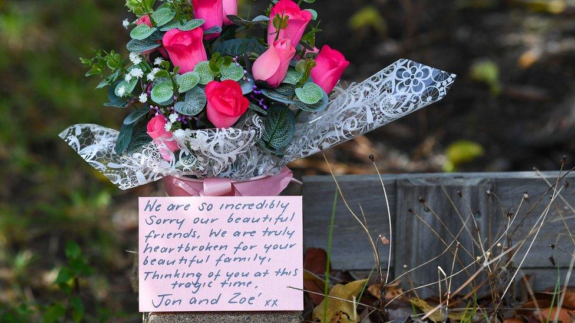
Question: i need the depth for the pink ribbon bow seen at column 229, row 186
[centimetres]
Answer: 81.1 cm

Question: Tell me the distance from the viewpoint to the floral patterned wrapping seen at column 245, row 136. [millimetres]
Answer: 780 mm

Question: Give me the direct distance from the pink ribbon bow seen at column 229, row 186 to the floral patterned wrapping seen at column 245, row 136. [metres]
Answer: 0.057 m

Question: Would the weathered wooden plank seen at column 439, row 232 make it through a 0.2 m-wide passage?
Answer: Yes

